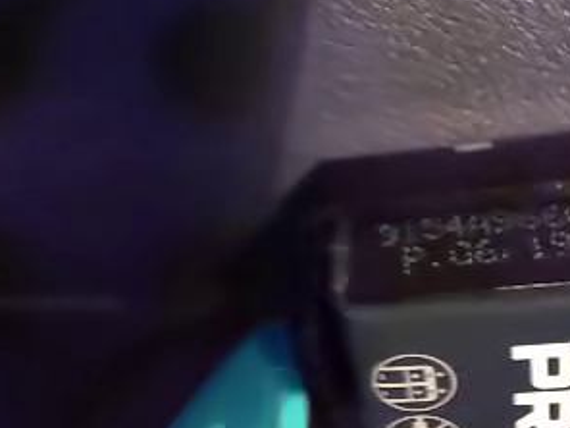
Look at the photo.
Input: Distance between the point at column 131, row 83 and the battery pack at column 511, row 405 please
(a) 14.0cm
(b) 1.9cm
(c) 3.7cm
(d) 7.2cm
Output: d
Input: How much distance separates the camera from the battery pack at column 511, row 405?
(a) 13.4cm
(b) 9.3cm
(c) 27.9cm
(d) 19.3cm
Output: b
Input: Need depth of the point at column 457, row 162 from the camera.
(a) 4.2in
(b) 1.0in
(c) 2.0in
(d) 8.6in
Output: a
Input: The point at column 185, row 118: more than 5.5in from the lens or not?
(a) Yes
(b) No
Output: b
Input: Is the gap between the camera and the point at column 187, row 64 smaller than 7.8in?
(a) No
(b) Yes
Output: b
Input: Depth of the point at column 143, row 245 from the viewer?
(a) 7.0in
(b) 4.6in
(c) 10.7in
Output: b
